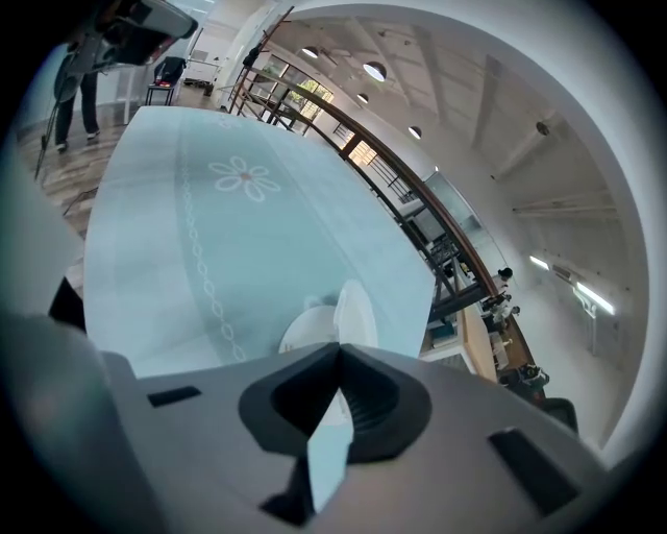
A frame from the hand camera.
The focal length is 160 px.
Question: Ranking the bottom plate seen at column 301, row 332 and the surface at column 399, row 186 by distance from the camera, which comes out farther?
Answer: The surface at column 399, row 186

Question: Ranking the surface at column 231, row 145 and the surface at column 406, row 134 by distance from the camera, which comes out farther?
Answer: The surface at column 406, row 134

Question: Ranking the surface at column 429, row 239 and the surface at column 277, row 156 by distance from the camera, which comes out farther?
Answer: The surface at column 429, row 239

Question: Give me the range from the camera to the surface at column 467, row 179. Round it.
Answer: 4.2 metres

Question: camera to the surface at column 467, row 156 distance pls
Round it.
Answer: 3.9 metres

